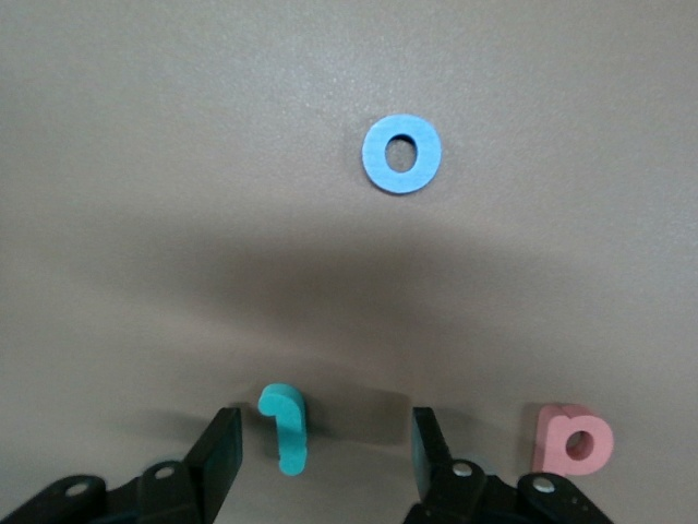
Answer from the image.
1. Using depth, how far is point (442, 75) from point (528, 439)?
about 5.3 in
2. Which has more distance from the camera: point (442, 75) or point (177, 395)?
point (177, 395)
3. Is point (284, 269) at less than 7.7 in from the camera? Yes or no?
yes
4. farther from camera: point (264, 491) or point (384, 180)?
point (264, 491)
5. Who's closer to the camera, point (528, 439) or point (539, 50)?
point (539, 50)
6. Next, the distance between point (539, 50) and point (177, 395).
about 6.8 in
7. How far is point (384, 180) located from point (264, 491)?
about 5.0 in
